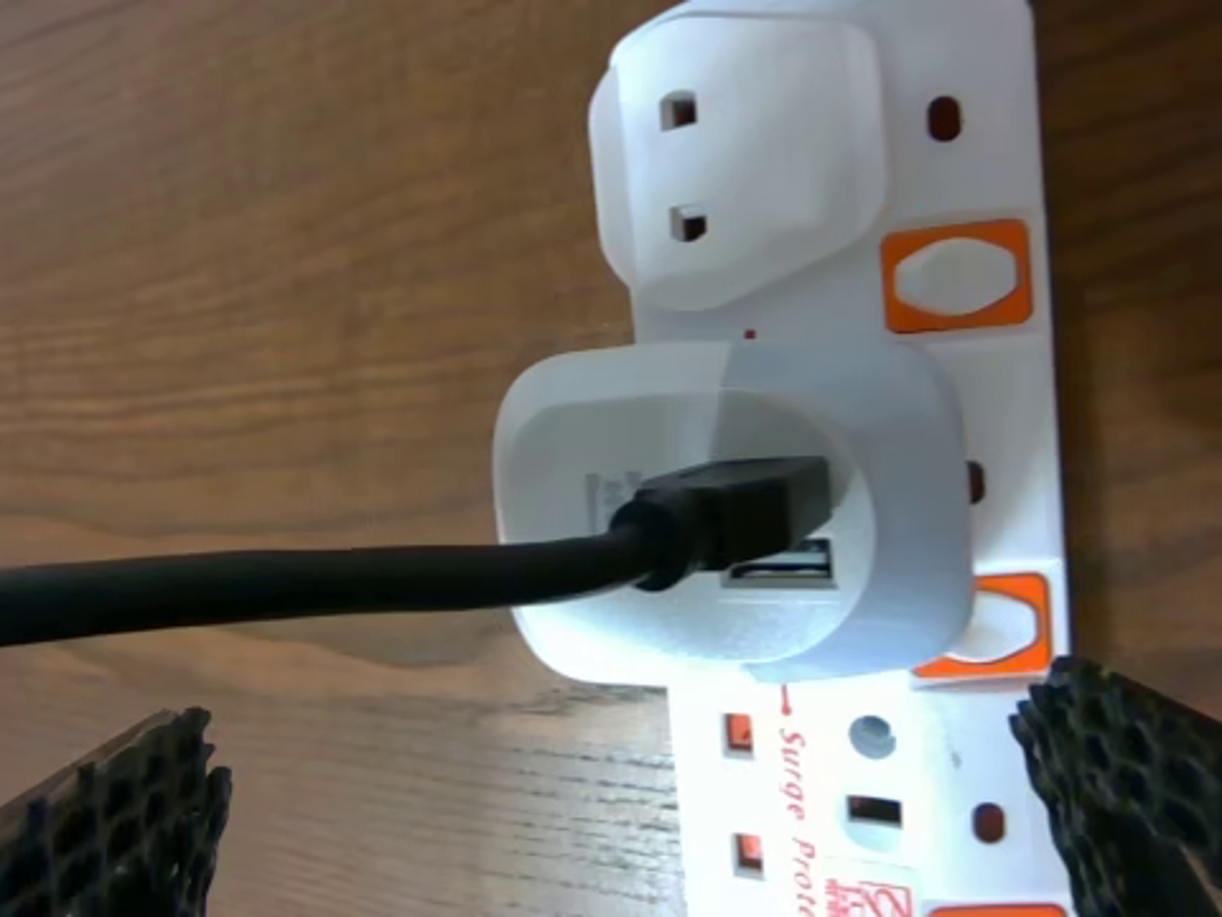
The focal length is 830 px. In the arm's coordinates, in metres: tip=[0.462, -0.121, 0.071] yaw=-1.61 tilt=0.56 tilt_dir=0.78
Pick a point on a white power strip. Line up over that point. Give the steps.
White power strip: at (813, 126)
Spot straight below the gripper: (667, 684)
Gap right in the image ≈ 0.016 m
Gap up in the image ≈ 0.084 m
Image right, in the arm's axes = (cos(yaw), sin(yaw)) = (cos(-1.61), sin(-1.61)) = (-0.039, -0.999)
Image up, in the arm's axes = (-sin(yaw), cos(yaw)) = (0.999, -0.039)
Move = gap right * image right + gap up * image up = 0.016 * (-0.039, -0.999) + 0.084 * (0.999, -0.039) = (0.083, -0.019) m
Target = tip + move = (0.462, -0.121) + (0.083, -0.019) = (0.545, -0.140) m
Length of the move = sqrt(0.083^2 + (-0.019)^2) = 0.085 m
Lined up before the move (within 0.02 m)? 0.085 >= 0.02, so no
